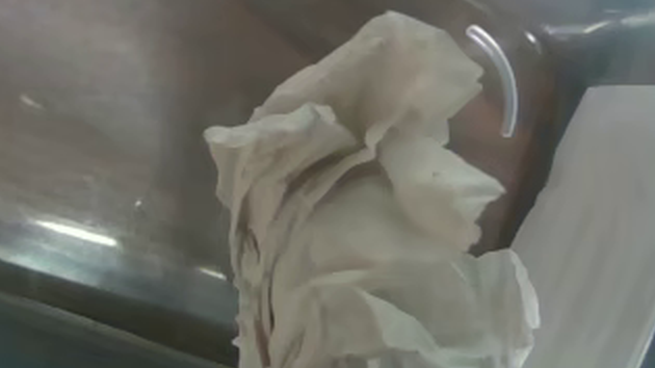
Camera distance of the surface at column 398, row 227?
A) 15 cm
B) 10 cm
B)
How far do you reckon the surface at column 96, row 63 is from the surface at column 512, row 231?
A) 11 cm
B) 19 cm
A)
What's the distance between the surface at column 604, row 80 and the surface at column 377, row 292?
A) 5 cm
B) 39 cm
C) 20 cm
D) 10 cm
D)
